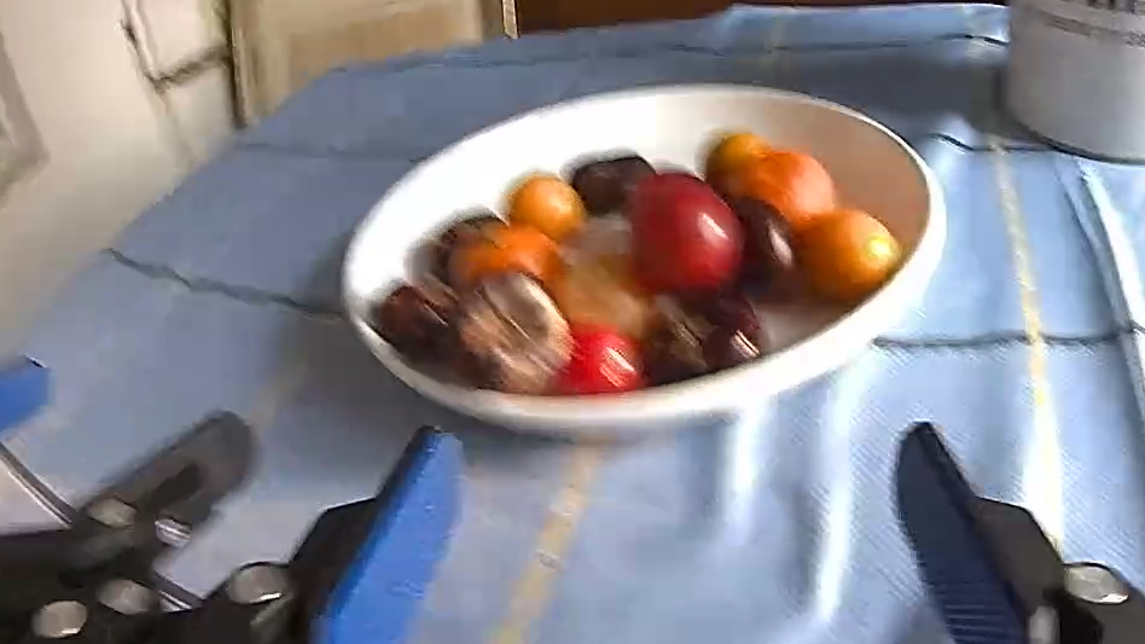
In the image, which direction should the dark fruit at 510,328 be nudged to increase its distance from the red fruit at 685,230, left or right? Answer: left
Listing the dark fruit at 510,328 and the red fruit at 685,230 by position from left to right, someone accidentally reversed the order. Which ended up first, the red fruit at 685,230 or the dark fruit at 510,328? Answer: the red fruit
